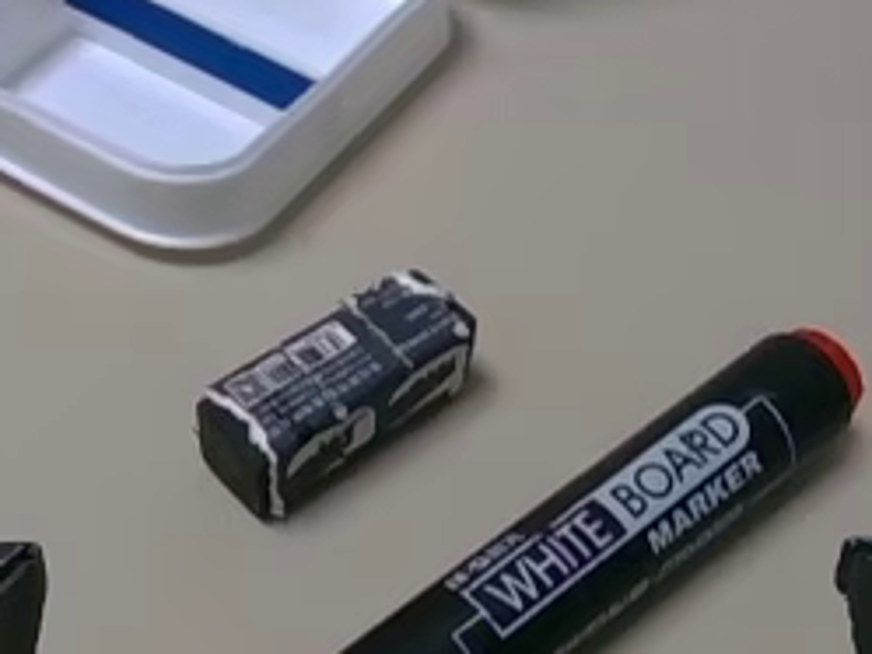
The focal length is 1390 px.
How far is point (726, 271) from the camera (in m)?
0.23
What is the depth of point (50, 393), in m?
0.21
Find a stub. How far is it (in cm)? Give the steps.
Position in the image: (369, 372)
Edge pixels: (215, 474), (459, 304)
Size in pixels = √((459 - 215)² + (474 - 304)²) = 297 px
Actual size ≈ 4.5 cm
Depth = focal length · actual size / size in pixels = 1390 · 4.5 / 297 = 21.1 cm
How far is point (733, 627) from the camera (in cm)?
19.0
